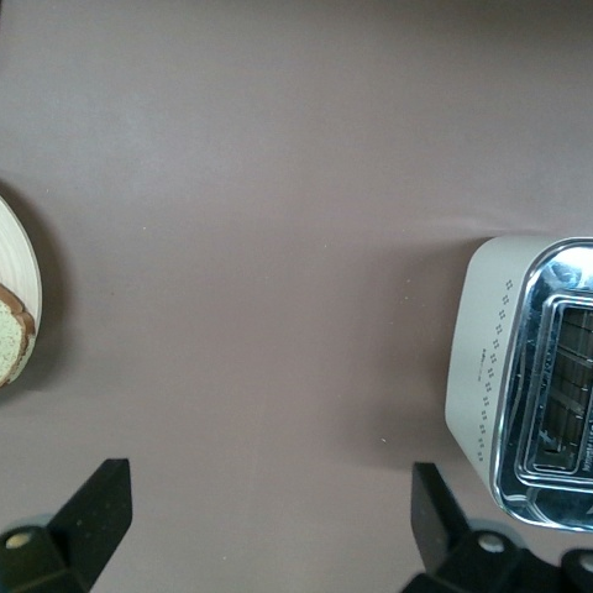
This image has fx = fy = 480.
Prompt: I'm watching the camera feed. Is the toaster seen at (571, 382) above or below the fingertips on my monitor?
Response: In the image, the toaster seen at (571, 382) is above the fingertips.

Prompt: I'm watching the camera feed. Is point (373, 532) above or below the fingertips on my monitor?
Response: In the camera image, point (373, 532) is below the fingertips.

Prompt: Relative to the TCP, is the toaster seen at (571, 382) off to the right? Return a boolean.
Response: True

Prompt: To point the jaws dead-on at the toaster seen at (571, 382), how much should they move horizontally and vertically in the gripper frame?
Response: Go 9.7 in right and 1.7 in down.

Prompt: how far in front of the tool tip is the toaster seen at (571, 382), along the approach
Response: Around 9.8 in forward.

